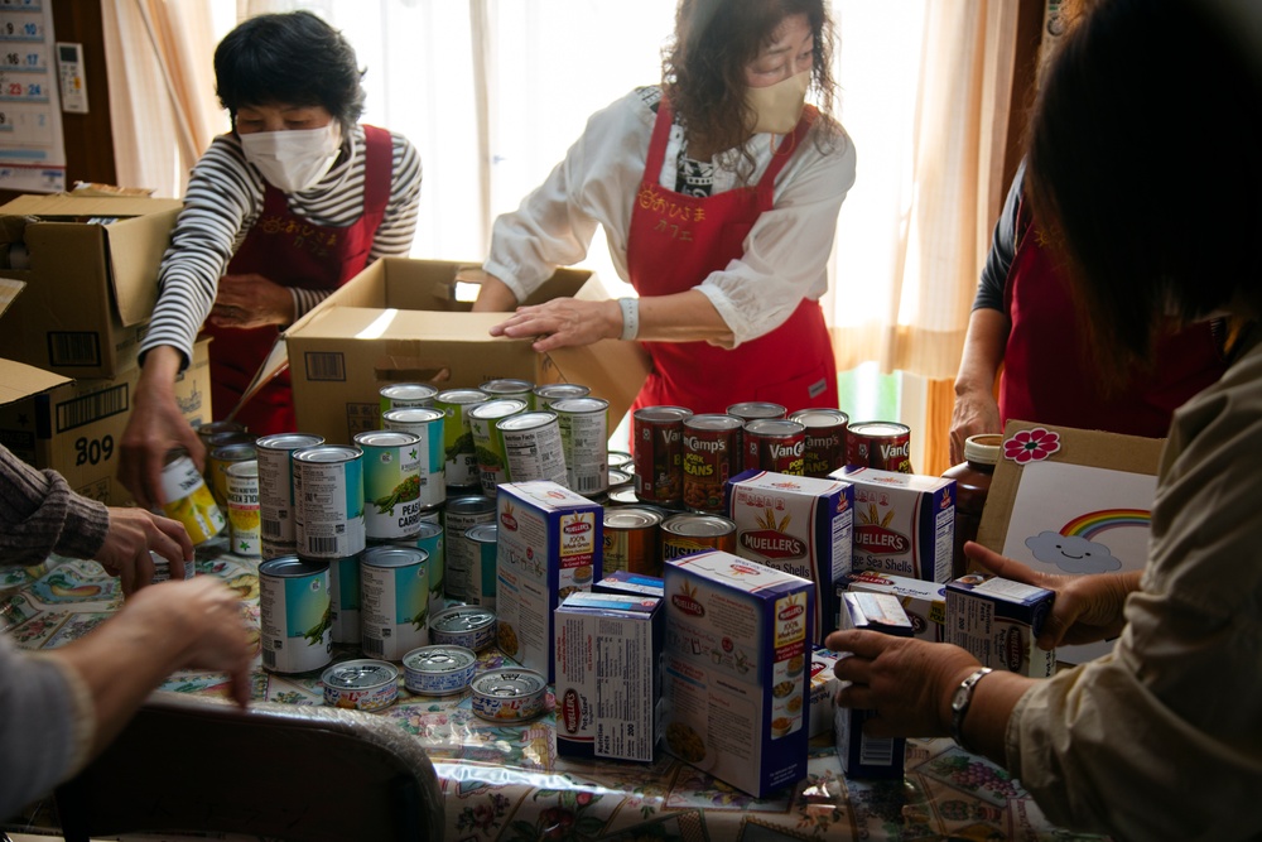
The depth of the spot at (616, 205) is 2.47 m.
The z-distance from the camera to the white face mask at pixel (294, 155) is 2.37 m.
Of the woman wearing white face mask at pixel (266, 227) and the cardboard box at pixel (430, 345), the one nearer the lens is the cardboard box.
Of the pair the spot at (1133, 655) and the spot at (697, 83), the one farther out is the spot at (697, 83).
